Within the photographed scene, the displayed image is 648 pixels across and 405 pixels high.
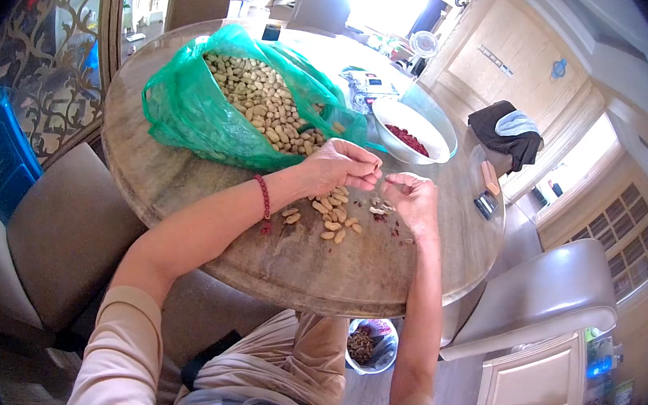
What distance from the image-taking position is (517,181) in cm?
220.7

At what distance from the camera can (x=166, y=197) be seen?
0.30 m

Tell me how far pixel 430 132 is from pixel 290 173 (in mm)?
406

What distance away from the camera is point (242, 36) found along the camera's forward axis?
0.38 meters

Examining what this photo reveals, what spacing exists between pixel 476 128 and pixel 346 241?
136.2cm

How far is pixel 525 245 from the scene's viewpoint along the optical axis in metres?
2.04

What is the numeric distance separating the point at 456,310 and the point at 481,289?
230mm

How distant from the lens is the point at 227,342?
18.91 inches

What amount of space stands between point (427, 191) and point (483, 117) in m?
1.33

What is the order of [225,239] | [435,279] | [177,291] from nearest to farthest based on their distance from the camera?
[225,239]
[435,279]
[177,291]

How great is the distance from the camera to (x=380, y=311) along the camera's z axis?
13.60 inches

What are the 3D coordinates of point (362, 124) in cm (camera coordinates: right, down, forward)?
(6.9, -14.1, 42.3)

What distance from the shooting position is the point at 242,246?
0.30 metres

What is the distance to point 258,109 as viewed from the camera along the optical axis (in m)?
0.37

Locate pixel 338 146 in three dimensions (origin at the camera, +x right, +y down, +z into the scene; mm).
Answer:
(21, -80, 343)

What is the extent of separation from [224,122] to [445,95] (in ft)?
8.37

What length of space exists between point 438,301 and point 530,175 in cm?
308.5

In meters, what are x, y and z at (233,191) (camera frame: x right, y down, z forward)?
(-0.106, -0.014, 0.274)

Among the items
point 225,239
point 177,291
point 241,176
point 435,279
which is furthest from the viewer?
point 177,291

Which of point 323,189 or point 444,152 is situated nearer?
point 323,189

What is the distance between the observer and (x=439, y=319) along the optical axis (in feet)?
1.01

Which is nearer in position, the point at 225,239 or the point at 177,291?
the point at 225,239

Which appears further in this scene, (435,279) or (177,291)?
(177,291)
